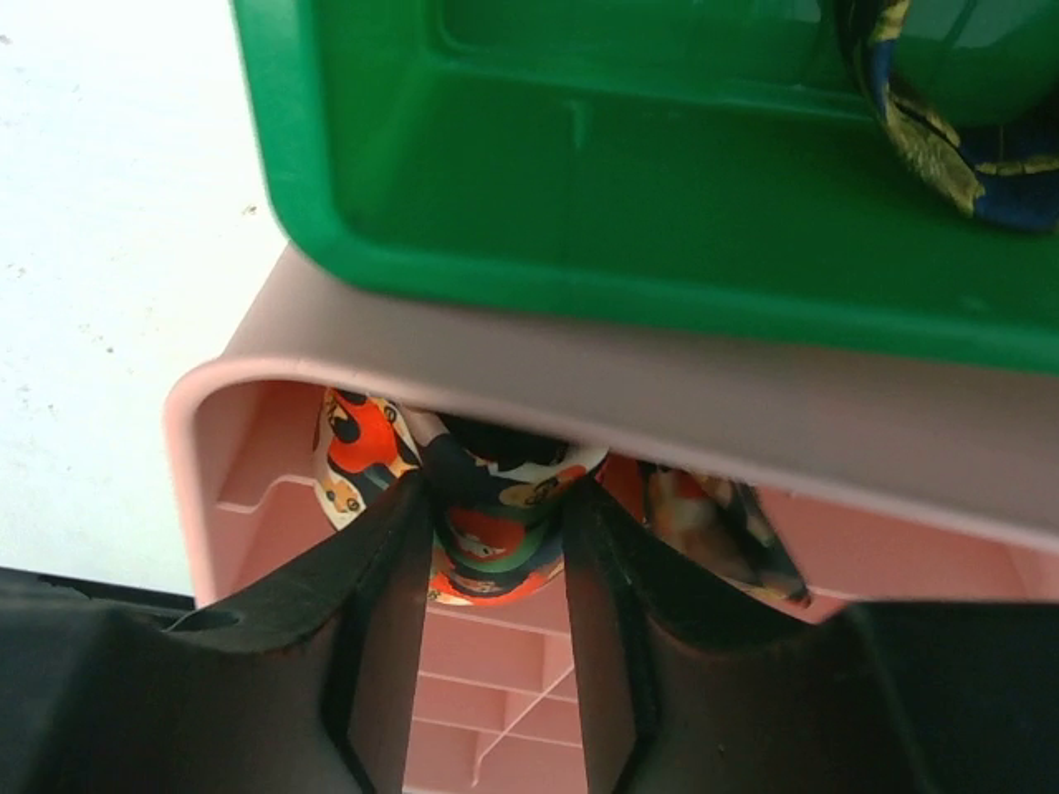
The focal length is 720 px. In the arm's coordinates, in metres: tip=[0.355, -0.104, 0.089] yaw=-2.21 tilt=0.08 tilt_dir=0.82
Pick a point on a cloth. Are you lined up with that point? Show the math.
Cloth: at (498, 472)
Where the gripper would land: (496, 484)
Offset right in the image ≈ 0.001 m
Offset up in the image ≈ 0.018 m
Image right, in the arm's axes = (cos(yaw), sin(yaw)) = (cos(-2.21), sin(-2.21)) = (-0.597, -0.803)
Image up, in the arm's axes = (-sin(yaw), cos(yaw)) = (0.803, -0.597)
Move = offset right · image right + offset up · image up = 0.001 · (-0.597, -0.803) + 0.018 · (0.803, -0.597) = (0.014, -0.012) m
New position = tip + move = (0.355, -0.104) + (0.014, -0.012) = (0.369, -0.116) m
Length of the move = √(0.014² + (-0.012)²) = 0.018 m
Lined up (within 0.02 m)? 0.018 < 0.02, so yes
